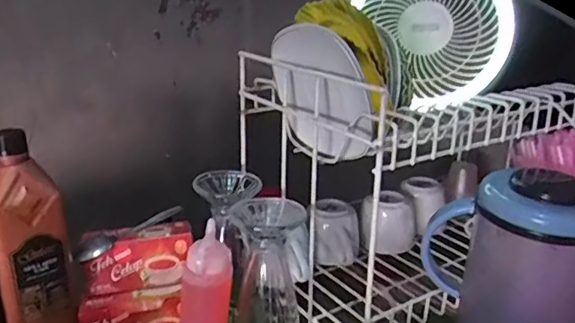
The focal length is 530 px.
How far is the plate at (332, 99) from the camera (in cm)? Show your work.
Endpoints: (306, 23), (343, 159)
Actual span: about 14.0 cm
Apparent span = sqrt((343 - 306)^2 + (159 - 23)^2) = 141 px
Distance = focal length * actual span / apparent span = 530 * 14.0 / 141 = 52.6 cm
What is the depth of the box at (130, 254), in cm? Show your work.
Endpoints: (81, 265), (191, 245)
Actual span: about 12.8 cm
Apparent span = sqrt((191 - 81)^2 + (265 - 245)^2) = 112 px
Distance = focal length * actual span / apparent span = 530 * 12.8 / 112 = 60.6 cm
